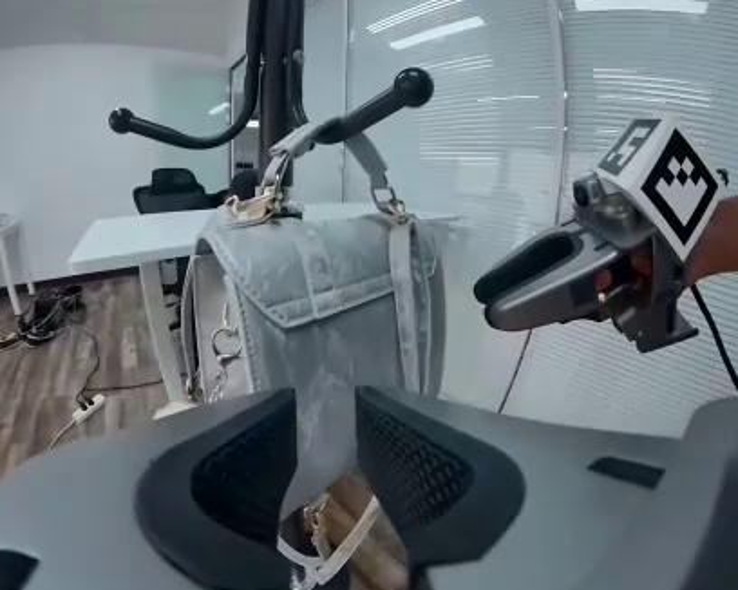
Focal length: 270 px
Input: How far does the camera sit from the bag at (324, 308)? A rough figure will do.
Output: The bag at (324, 308) appears at a camera distance of 142 mm.
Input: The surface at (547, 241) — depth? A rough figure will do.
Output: The z-distance from the camera to the surface at (547, 241) is 222 mm.
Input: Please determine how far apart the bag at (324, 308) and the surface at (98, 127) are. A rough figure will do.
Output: A straight line from the bag at (324, 308) to the surface at (98, 127) would be 3402 mm long.
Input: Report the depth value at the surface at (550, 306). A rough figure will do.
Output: The surface at (550, 306) lies at roughly 171 mm from the camera.
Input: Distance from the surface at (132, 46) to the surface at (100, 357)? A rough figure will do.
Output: The actual distance between the surface at (100, 357) and the surface at (132, 46) is close to 3154 mm.
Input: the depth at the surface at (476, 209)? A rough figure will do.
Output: The z-distance from the camera to the surface at (476, 209) is 1094 mm.
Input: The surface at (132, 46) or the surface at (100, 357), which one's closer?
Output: Of the surface at (100, 357) and the surface at (132, 46), the shallower in depth is the surface at (100, 357).
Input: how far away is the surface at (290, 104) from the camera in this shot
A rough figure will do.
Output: Looking through the camera, the surface at (290, 104) is about 174 mm away.
